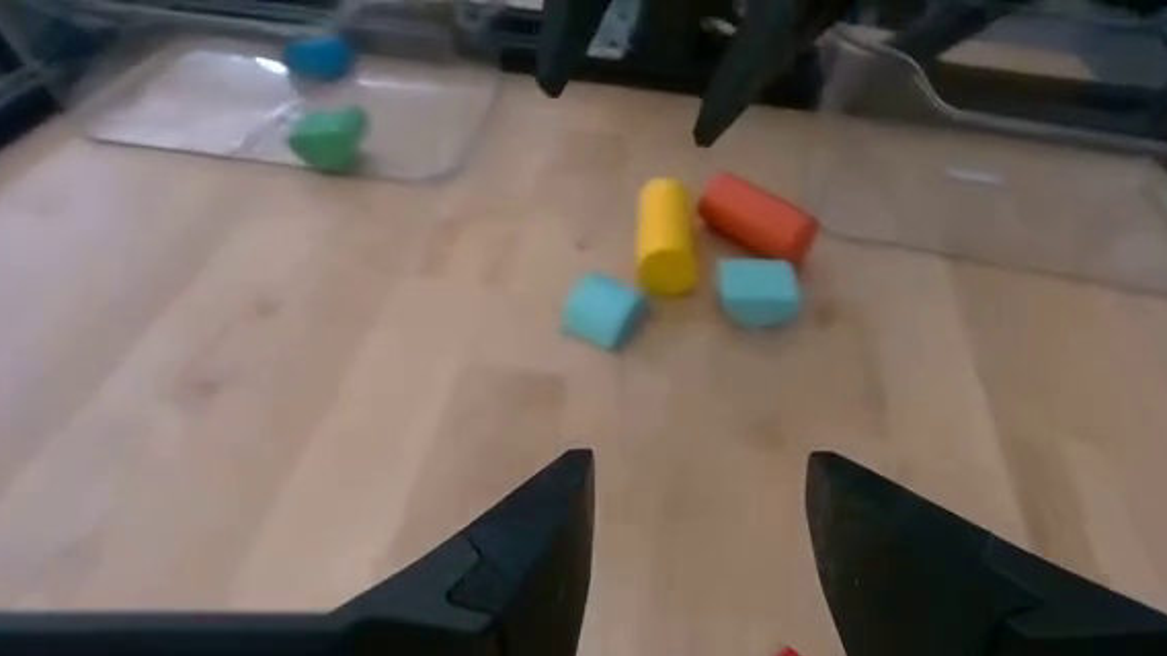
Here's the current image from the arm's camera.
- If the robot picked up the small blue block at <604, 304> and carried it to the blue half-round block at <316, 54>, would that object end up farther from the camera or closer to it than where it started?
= farther
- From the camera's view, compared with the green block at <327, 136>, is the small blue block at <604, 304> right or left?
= right
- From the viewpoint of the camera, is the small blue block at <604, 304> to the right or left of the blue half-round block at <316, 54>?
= right
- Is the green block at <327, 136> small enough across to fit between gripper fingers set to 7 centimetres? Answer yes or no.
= yes
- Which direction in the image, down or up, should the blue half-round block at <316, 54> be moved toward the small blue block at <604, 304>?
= down
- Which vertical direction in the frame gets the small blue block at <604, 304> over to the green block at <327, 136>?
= up
